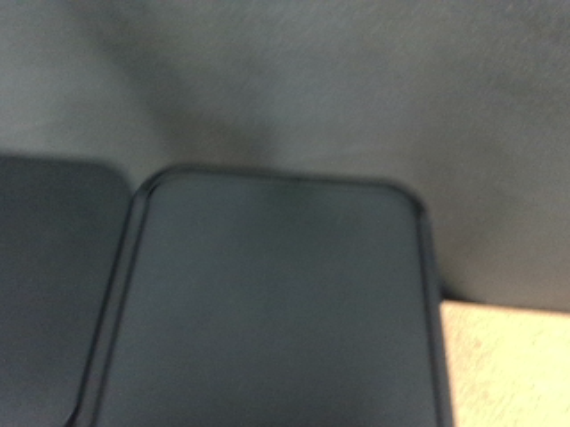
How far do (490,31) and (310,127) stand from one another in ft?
0.398

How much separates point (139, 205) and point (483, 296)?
39.9 centimetres

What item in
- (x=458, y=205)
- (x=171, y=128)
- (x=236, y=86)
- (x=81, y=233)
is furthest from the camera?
(x=458, y=205)

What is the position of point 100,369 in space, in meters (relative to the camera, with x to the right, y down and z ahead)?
(-0.063, 0.051, 0.180)

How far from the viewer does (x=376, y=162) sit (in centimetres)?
38.9

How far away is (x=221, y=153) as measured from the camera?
38.0 cm

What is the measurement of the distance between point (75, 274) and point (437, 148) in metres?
0.252

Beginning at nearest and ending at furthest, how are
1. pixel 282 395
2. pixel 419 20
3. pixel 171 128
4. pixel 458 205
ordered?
pixel 282 395 → pixel 419 20 → pixel 171 128 → pixel 458 205

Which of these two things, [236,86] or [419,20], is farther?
[236,86]

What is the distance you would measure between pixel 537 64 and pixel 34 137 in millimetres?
335

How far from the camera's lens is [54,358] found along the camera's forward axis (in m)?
0.180

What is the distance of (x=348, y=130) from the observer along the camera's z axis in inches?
14.07

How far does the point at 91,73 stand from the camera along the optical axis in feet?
1.127

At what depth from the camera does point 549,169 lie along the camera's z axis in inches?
13.51

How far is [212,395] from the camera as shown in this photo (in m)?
0.176

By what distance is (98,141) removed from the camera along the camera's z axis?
0.398m

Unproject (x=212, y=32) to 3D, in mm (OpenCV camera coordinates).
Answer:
(-42, -94, 286)

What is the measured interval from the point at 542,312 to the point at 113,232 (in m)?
0.462

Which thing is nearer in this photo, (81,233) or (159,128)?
(81,233)

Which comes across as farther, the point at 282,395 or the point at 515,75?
the point at 515,75

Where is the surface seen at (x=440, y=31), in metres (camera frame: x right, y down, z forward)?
(0.076, -0.094, 0.284)

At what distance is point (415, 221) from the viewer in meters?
0.221

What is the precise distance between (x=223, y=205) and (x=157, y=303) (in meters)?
0.048
